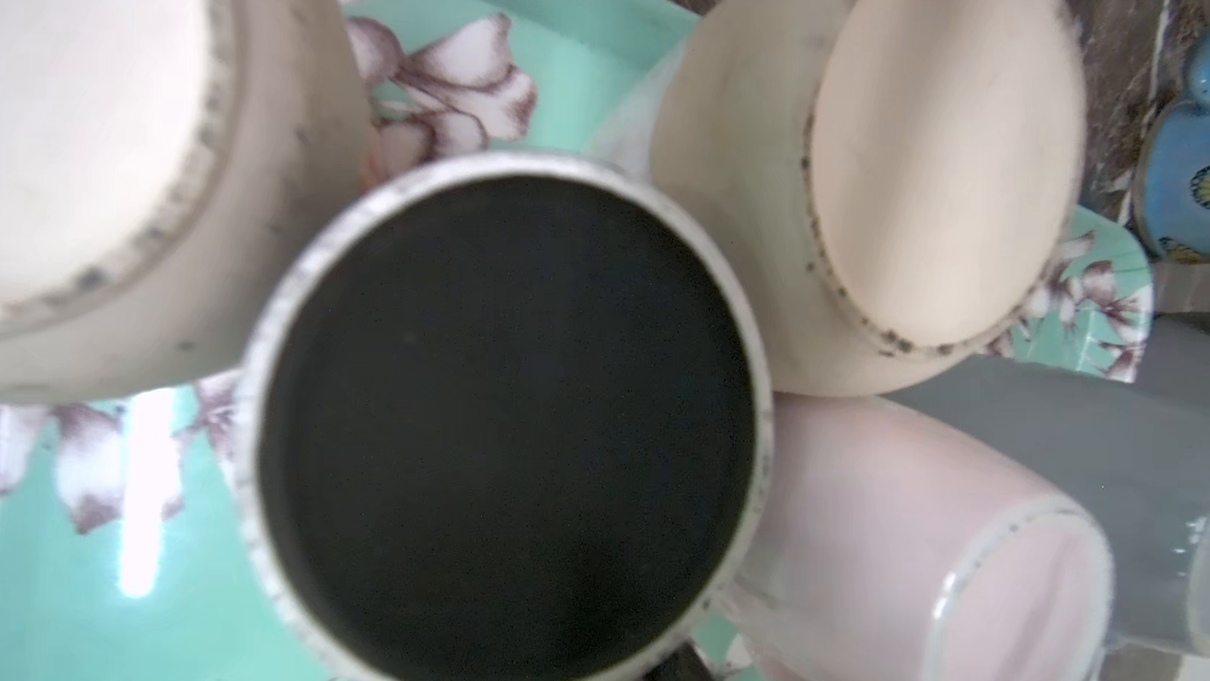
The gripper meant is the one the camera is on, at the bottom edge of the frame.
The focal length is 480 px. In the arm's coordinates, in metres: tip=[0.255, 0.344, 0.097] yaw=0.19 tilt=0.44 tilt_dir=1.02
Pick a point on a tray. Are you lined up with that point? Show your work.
Tray: at (71, 609)
Going straight down, the gripper lands at: (487, 510)
Error right in the picture ~ -0.122 m
Error up in the picture ~ -0.015 m
Picture right, in the arm's axes = (cos(yaw), sin(yaw)) = (cos(0.19), sin(0.19)) = (0.982, 0.189)
Picture up, in the arm's axes = (-sin(yaw), cos(yaw)) = (-0.189, 0.982)
Move = error right * picture right + error up * picture up = -0.122 * (0.982, 0.189) + (-0.015) * (-0.189, 0.982) = (-0.117, -0.038) m
New position = tip + move = (0.255, 0.344) + (-0.117, -0.038) = (0.138, 0.306) m
Distance to move = sqrt((-0.117)**2 + (-0.038)**2) = 0.123 m
Lined up (within 0.02 m)? 0.123 >= 0.02, so no
